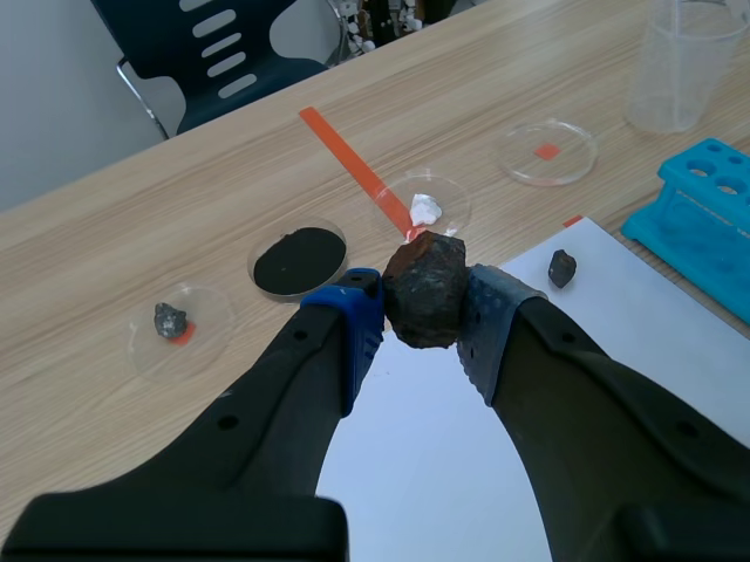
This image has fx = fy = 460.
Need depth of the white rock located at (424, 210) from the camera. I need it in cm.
Roughly 40.4 cm.
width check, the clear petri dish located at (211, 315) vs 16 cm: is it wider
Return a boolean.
False
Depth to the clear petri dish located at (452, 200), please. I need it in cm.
Roughly 42.5 cm.
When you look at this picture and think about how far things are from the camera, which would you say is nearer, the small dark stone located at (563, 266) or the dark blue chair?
The small dark stone.
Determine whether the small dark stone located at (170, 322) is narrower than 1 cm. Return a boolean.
False
